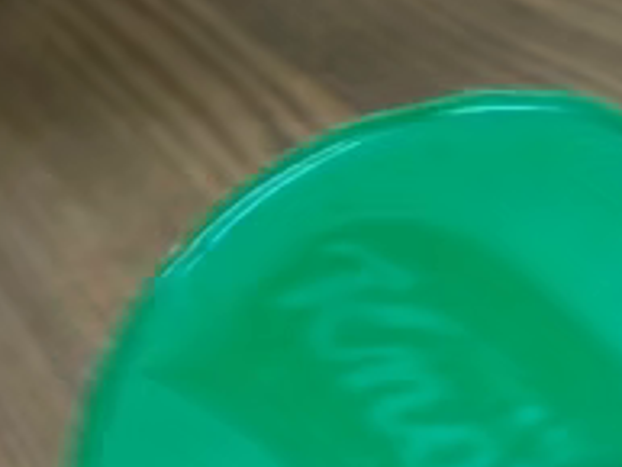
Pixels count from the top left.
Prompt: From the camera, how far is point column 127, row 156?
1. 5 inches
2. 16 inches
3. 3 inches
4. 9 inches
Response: 4

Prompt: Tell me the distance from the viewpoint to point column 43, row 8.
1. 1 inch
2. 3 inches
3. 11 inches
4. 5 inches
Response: 3

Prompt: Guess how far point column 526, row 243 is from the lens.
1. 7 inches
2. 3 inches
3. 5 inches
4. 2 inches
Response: 2

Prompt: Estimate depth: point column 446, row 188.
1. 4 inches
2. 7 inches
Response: 1

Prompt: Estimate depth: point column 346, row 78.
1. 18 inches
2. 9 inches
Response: 2

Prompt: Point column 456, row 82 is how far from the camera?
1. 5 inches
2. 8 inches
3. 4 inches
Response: 2

